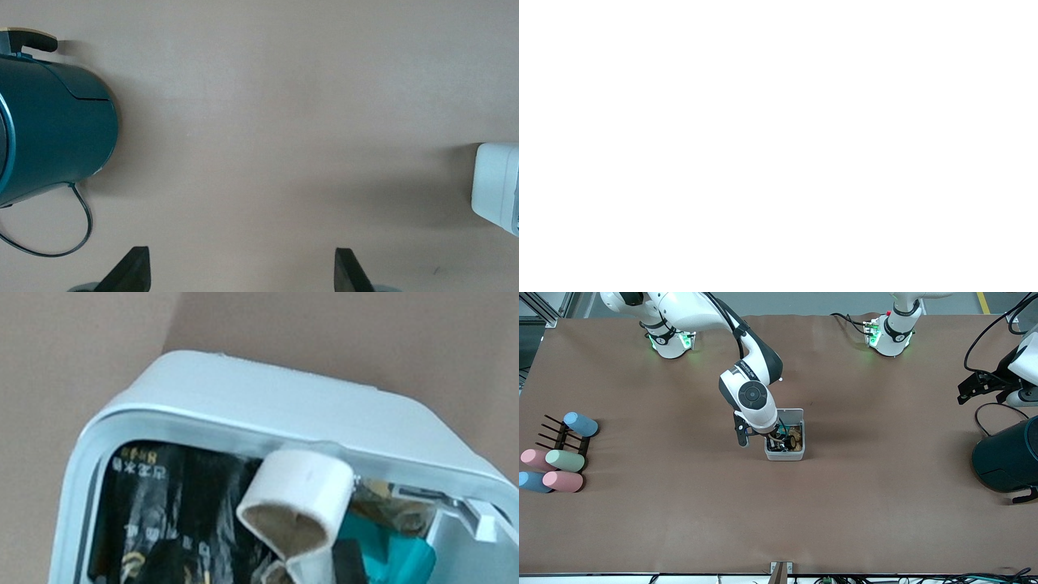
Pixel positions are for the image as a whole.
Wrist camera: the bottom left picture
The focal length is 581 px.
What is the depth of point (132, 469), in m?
0.17
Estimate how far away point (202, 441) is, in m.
0.17
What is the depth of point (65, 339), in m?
0.28
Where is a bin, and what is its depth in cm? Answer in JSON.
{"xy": [262, 391], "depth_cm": 22.0}
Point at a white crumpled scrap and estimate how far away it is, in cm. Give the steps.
Position in the image: (298, 506)
Opposite edges: (244, 526), (333, 543)
Apparent size = sqrt((333 - 244)**2 + (543 - 526)**2) = 91 px
Actual size ~ 2.5 cm
Distance = focal length * actual size / apparent size = 581 * 2.5 / 91 = 16.0 cm
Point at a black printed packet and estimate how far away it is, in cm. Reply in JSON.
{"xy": [179, 526], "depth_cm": 17.1}
